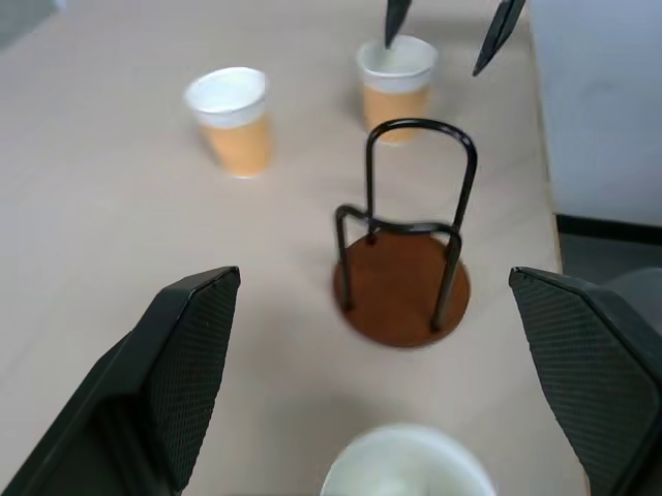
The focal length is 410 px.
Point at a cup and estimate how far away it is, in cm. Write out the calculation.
Pixel: (231, 136)
Opposite edges: (216, 71), (266, 168)
Span in pixels = √((266 - 216)² + (168 - 71)²) = 109 px
Actual span ≈ 10.0 cm
Depth = focal length × actual span / span in pixels = 410 × 10.0 / 109 = 37.6 cm
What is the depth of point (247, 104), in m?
0.349
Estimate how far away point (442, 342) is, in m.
0.293
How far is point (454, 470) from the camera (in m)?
0.182
